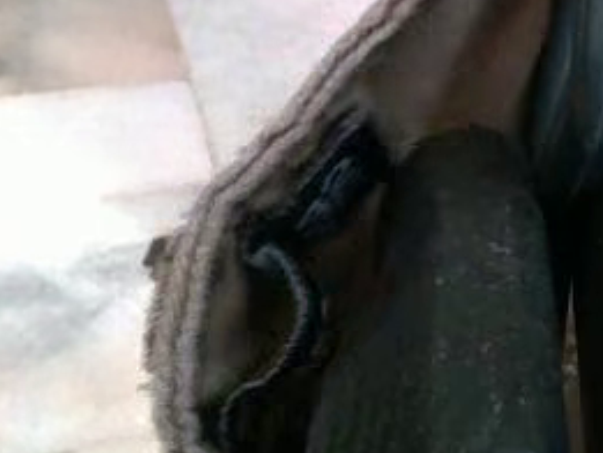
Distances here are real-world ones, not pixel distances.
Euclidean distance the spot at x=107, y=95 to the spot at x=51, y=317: 22 centimeters
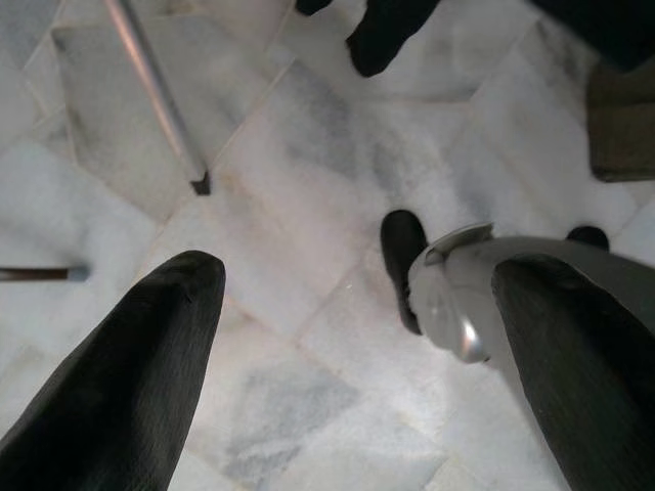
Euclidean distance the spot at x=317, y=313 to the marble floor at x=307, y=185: 20 centimeters
